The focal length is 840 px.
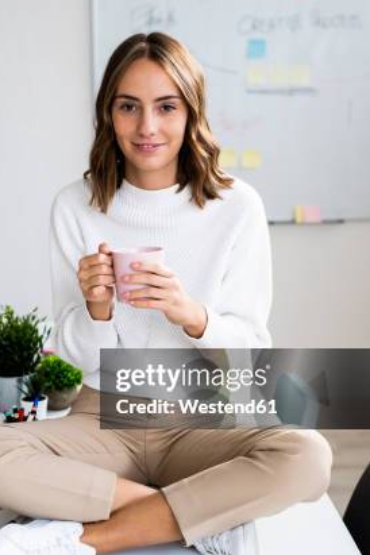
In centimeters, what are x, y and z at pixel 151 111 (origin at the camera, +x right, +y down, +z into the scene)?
(-7, -33, 165)

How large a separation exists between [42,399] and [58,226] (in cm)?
37

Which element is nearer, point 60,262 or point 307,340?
point 60,262

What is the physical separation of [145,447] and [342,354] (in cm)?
214

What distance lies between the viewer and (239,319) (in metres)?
1.65

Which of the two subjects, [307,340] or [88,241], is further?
[307,340]

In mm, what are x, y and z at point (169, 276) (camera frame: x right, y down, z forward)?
(-26, -2, 1374)

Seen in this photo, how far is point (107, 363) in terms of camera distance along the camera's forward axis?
163 cm

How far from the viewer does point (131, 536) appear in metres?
1.21

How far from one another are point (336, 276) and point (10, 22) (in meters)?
1.67

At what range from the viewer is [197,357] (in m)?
1.64

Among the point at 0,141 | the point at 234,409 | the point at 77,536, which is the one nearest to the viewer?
the point at 77,536

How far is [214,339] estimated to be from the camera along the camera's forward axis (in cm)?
153

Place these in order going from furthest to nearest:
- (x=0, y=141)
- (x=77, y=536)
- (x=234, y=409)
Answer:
(x=0, y=141) → (x=234, y=409) → (x=77, y=536)

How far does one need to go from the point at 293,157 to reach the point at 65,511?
2.37m

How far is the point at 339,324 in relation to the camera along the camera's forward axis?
3550 millimetres

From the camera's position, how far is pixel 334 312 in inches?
139

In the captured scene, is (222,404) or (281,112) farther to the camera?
(281,112)

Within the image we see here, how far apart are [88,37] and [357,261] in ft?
4.68

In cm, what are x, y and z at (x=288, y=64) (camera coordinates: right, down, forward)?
(41, -85, 332)

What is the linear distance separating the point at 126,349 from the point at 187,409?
0.17 metres

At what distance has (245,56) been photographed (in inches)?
130

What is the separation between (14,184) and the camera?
333cm
